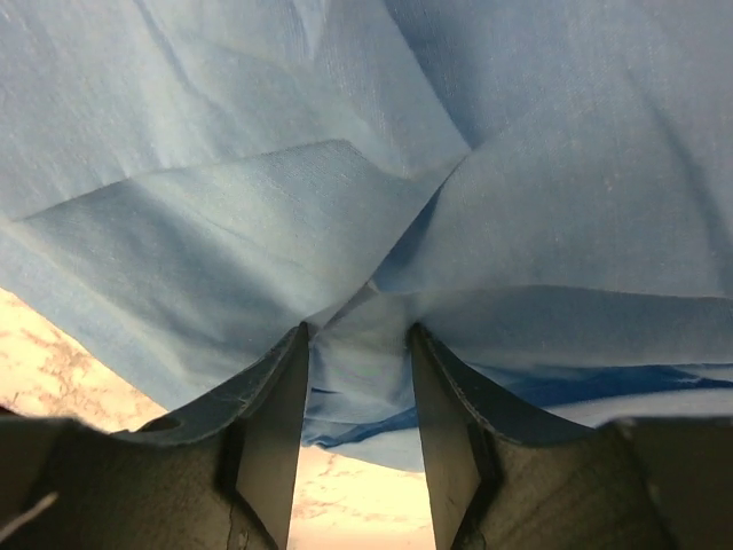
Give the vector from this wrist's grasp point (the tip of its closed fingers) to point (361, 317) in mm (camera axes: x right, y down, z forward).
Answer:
(1, -7, 1)

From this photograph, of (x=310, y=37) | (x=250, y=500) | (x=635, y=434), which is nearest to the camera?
(x=635, y=434)

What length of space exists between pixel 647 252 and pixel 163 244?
14.1 cm

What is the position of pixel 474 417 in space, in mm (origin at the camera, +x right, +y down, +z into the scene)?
(18, 24, 75)

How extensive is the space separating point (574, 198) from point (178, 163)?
107 millimetres

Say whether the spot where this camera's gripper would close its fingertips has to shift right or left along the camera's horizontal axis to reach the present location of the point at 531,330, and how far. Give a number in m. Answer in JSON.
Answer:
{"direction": "right", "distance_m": 0.054}

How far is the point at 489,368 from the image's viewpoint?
0.487ft

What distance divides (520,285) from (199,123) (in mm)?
99

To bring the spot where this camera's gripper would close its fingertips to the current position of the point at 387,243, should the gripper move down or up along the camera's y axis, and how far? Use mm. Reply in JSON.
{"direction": "up", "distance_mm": 30}

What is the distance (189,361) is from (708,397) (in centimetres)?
17.6

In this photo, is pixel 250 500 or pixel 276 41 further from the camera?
pixel 276 41

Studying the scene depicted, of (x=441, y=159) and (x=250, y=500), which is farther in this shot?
(x=441, y=159)

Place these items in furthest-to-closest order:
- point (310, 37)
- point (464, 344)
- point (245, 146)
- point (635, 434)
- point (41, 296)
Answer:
point (41, 296), point (464, 344), point (245, 146), point (310, 37), point (635, 434)

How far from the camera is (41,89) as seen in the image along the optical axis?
0.12 metres

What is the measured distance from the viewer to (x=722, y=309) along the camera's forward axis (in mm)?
123

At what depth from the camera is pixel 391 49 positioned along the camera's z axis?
0.321ft

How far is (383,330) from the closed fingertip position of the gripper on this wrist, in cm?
0.9

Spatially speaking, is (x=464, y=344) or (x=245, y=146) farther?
(x=464, y=344)

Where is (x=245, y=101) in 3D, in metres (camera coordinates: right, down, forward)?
(-0.030, -0.043, 0.111)

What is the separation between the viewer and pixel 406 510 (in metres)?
0.26

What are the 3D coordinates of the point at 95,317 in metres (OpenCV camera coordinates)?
(-0.106, 0.017, 0.175)

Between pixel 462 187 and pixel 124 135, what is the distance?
9.6 centimetres

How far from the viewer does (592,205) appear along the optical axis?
4.33 inches

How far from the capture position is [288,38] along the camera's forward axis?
0.10m

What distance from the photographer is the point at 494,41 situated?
9.3cm

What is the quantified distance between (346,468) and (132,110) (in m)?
0.19

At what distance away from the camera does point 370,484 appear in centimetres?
24.1
